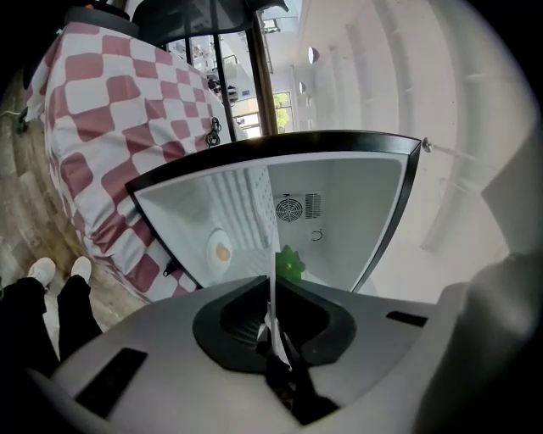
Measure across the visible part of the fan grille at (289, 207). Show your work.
Real size ~ 7.6 cm
Edges: (285, 221), (293, 198)
Apparent size = sqrt((293 - 285)**2 + (221 - 198)**2) = 24 px
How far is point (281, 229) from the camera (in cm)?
43.3
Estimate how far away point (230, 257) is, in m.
0.45
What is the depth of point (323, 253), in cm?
42.4
